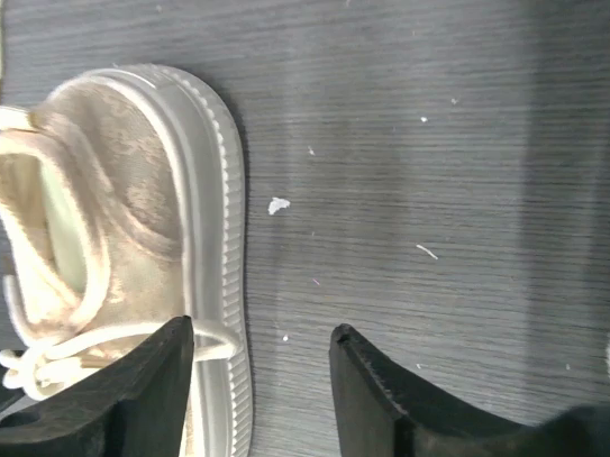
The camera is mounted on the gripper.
| the shoe at column 111, row 165 lateral displacement | left by 4.9 cm |
| axial distance tip to the shoe at column 111, row 165 | 4.8 cm |
